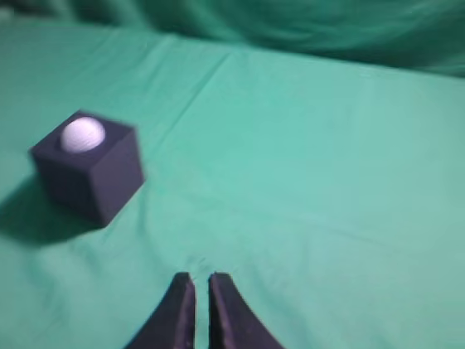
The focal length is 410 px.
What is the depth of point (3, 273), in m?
0.410
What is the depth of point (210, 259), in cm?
40.4
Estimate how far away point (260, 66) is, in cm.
65.6
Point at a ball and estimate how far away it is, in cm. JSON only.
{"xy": [83, 133], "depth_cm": 40.8}
